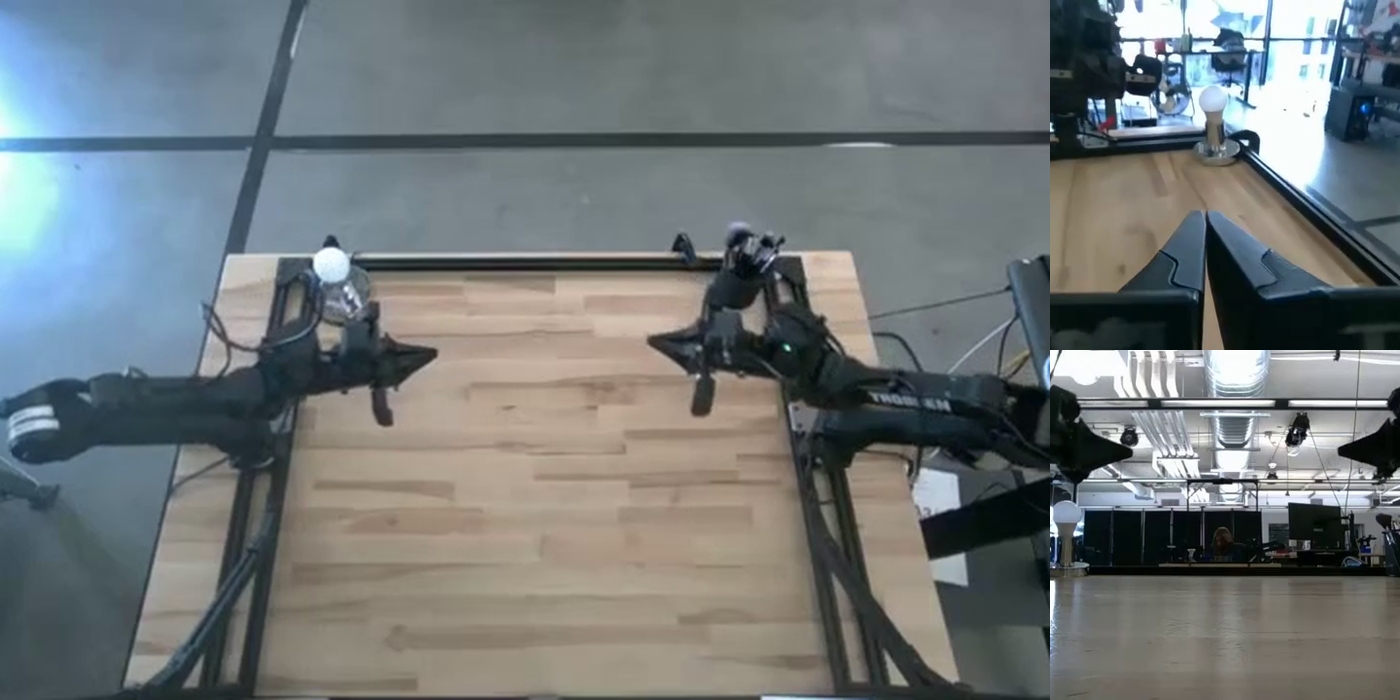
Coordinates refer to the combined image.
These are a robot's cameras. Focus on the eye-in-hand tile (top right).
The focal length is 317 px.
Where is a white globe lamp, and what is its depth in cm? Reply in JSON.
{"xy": [1211, 100], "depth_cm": 61.5}
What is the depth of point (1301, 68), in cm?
442.7
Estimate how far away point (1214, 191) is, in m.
0.550
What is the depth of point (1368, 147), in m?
3.172
